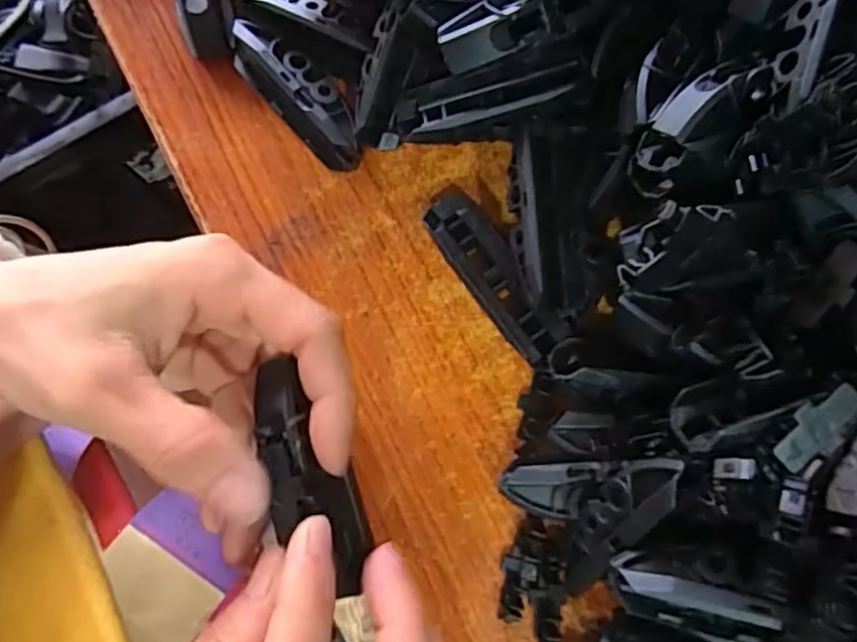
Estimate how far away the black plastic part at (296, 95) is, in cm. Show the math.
Edge pixels: (235, 20), (360, 156)
True size ≈ 7.4 cm
Apparent size = √((360 − 235)² + (156 − 20)²) = 185 px
Focal length ≈ 640 px
Depth = focal length × true size / apparent size = 640 × 7.4 / 185 = 25.6 cm
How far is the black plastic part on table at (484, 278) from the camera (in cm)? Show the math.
Edge pixels: (436, 196), (551, 351)
True size ≈ 7.4 cm
Apparent size = √((551 − 436)² + (351 − 196)²) = 193 px
Depth = focal length × true size / apparent size = 640 × 7.4 / 193 = 24.5 cm
